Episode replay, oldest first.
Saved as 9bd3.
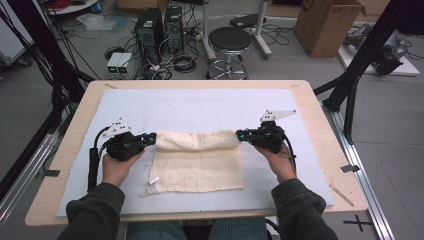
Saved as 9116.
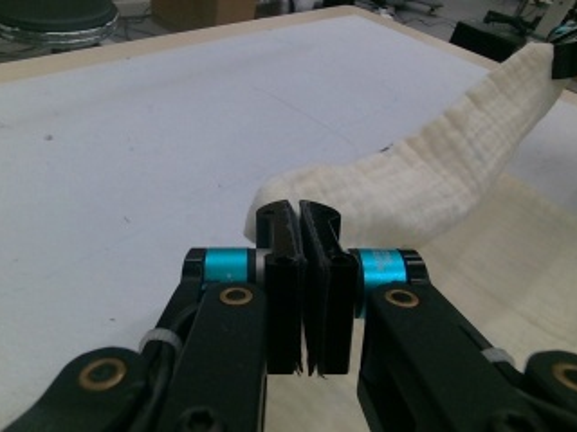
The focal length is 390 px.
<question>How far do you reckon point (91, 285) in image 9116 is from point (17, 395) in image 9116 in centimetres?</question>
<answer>5.6 cm</answer>
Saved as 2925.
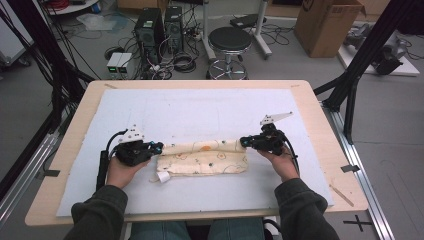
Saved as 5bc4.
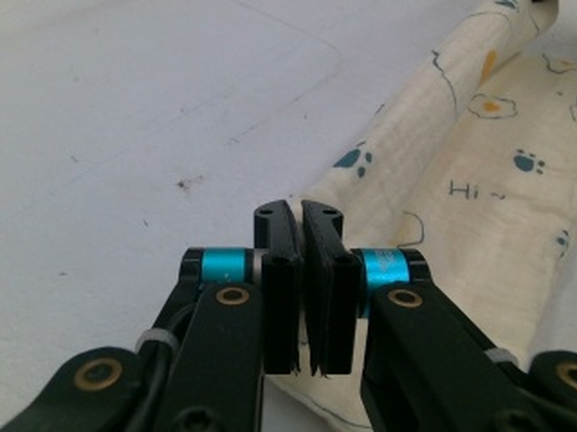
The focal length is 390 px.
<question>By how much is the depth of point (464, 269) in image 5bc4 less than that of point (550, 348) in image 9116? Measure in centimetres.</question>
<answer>4.4 cm</answer>
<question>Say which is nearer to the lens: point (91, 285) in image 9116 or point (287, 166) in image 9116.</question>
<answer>Point (91, 285) in image 9116</answer>
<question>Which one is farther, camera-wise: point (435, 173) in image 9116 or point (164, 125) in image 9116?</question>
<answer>Point (164, 125) in image 9116</answer>
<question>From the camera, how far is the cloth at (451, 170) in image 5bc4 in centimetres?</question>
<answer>21.1 cm</answer>
